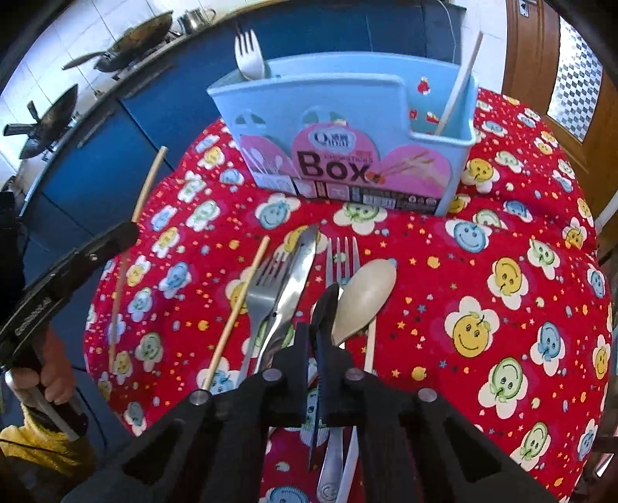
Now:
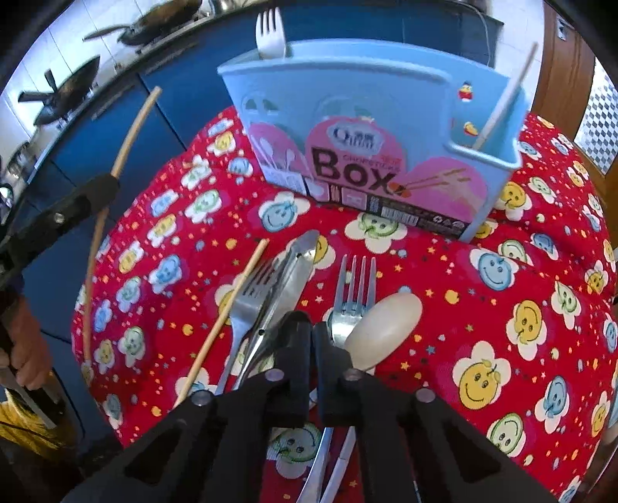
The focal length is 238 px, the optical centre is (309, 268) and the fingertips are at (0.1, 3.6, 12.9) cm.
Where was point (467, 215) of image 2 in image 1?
[437, 191]
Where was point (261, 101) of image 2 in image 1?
[249, 116]
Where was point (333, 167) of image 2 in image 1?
[317, 166]
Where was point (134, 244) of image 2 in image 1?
[140, 259]
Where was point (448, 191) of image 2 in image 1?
[417, 173]
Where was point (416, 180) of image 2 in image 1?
[388, 168]
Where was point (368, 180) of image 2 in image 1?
[348, 173]
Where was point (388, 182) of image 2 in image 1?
[365, 173]
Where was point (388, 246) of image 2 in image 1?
[372, 227]
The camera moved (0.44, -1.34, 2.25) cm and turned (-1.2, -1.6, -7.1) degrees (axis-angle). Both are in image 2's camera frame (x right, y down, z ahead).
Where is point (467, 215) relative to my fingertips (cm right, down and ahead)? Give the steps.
Same point in image 1: (437, 191)
Lens distortion: noticeable, but triangulation still works here
Corrected for the turn = (437, 191) rotated by (1.2, 1.6, 7.1) degrees = (456, 201)
Shift in y = 201 - 215 = -14 px
Pixels from centre = 201 - 268 = -67 px
Depth = (focal length × move down - pixels from centre × move ahead) / shift = (238 × (-1.34) - (-67) × 2.25) / (-14) = (-318.92 - (-150.75)) / (-14) = -168.17 / (-14) = 12.0 cm
Right of the camera ≈ 9.8 cm
Down from the camera ≈ -3.3 cm
Offset = (right, down, depth) - fingertips = (9.8, -3.3, 12.0) - (0.1, 3.6, 12.9) = (9.7, -6.9, -0.9) cm
Between the fingers? no
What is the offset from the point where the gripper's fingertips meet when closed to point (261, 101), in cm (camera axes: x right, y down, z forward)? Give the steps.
Same point in image 1: (249, 116)
Lens distortion: too large to triangulate
Estimated depth ≈ 11.9 cm
Right of the camera ≈ -3.0 cm
Down from the camera ≈ -10.4 cm
Offset = (right, down, depth) - fingertips = (-3.0, -10.4, 11.9) - (0.1, 3.6, 12.9) = (-3.1, -14.0, -1.0) cm
Between the fingers? no
